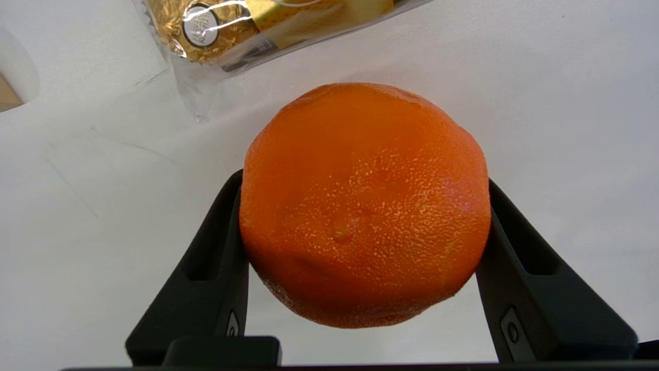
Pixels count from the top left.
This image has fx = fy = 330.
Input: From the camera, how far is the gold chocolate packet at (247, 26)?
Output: 3.8 in
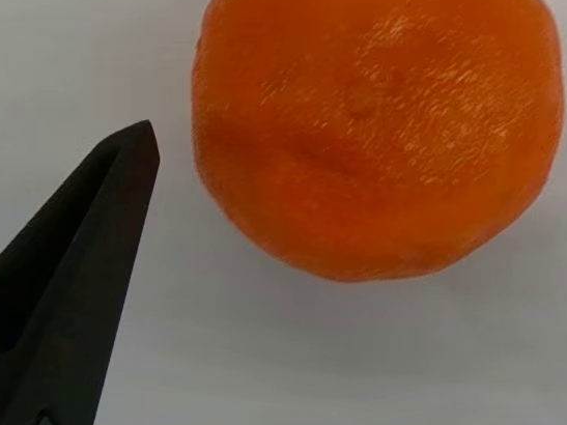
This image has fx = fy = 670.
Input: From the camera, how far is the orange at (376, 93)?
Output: 4.0 in
